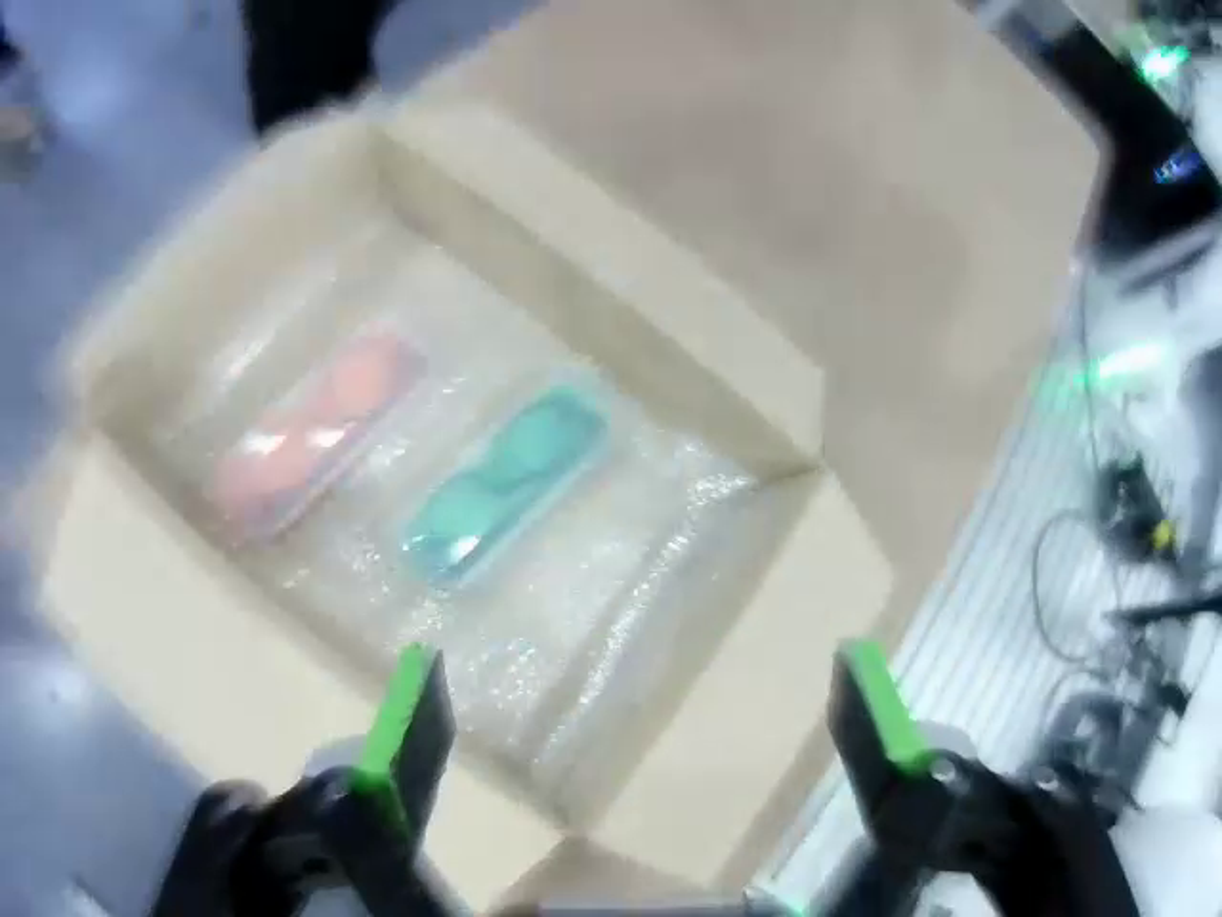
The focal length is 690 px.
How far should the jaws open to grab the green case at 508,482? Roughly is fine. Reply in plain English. Somewhere near 5 cm.
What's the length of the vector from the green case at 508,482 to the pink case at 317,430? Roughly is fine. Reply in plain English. I'd say 13 cm.
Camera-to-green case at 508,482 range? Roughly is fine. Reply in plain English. It's 45 cm away.
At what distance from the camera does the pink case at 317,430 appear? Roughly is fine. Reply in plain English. Its depth is about 43 cm.
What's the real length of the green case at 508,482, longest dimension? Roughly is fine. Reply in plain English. I'd guess 16 cm.
